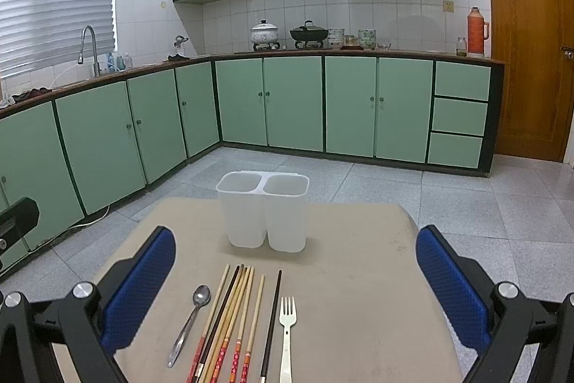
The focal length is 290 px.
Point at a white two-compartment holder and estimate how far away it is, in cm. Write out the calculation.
Pixel: (259, 203)
Opposite edges: (222, 208), (306, 213)
Size in pixels = √((306 - 222)² + (213 - 208)²) = 84 px
Physical size ≈ 14.2 cm
Depth = focal length × physical size / size in pixels = 290 × 14.2 / 84 = 49.0 cm
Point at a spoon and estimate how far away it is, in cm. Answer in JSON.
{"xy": [201, 297], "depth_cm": 38.4}
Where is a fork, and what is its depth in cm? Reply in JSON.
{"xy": [288, 317], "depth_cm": 35.9}
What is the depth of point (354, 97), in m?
1.900
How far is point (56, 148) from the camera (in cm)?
113.8
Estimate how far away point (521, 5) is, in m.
1.575
